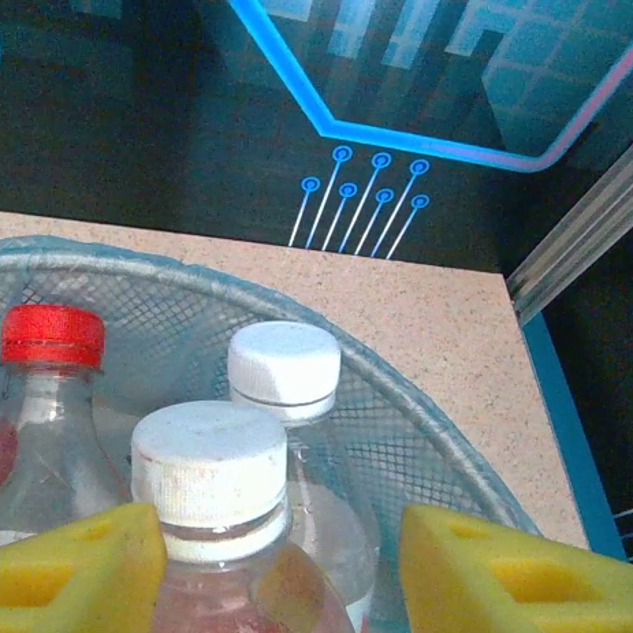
Input: After rotating the photo 90 degrees clockwise, is the white-capped bottle near (283,362) lower or higher than the red-capped bottle near (40,472)?
Output: Lower.
Input: To tow the red-capped bottle near (40,472) toward the nearer side edge of the picture, do you pull it right?
Output: No.
Input: From the camera's view, would pushing the red cap near (40,334) on its left side make it slide toward the white-capped bottle near (283,362)?
Output: Yes.
Input: Suppose a haze effect is added that grows stronger toward the bottom of the picture; which of the red-capped bottle near (40,472) or the red cap near (40,334) looks hazier?
Output: The red-capped bottle.
